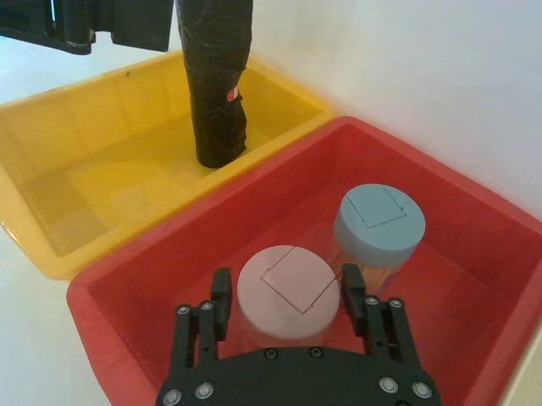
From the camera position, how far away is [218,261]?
0.253 m

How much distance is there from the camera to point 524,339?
172mm

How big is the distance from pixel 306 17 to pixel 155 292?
274mm

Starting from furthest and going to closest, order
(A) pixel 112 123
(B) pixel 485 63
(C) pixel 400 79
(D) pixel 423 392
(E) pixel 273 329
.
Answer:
1. (A) pixel 112 123
2. (C) pixel 400 79
3. (B) pixel 485 63
4. (E) pixel 273 329
5. (D) pixel 423 392

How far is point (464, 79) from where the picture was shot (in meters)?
0.239

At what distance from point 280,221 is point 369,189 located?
100mm

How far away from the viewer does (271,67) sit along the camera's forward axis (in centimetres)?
36.6

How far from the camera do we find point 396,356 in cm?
12.6

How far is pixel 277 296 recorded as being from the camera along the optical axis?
0.509ft

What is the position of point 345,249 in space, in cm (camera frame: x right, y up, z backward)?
(4.3, -2.8, -19.6)

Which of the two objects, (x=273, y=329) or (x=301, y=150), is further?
(x=301, y=150)

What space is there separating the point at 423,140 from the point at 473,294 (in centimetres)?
13.1

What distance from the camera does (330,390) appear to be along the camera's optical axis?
97 mm

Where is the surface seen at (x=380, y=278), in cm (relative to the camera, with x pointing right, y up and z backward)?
(6.7, -4.7, -20.7)

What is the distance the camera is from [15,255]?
0.252 m

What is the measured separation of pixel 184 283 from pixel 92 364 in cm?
9.1

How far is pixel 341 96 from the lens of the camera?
32.6cm

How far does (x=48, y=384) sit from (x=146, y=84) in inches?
10.20

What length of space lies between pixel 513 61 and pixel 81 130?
1.125 ft

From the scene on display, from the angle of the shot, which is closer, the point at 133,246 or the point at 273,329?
the point at 273,329

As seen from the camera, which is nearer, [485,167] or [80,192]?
[485,167]

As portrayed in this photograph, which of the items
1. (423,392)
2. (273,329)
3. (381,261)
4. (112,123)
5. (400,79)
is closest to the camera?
(423,392)

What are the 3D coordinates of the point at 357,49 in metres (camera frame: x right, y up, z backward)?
(0.074, 0.134, -0.289)
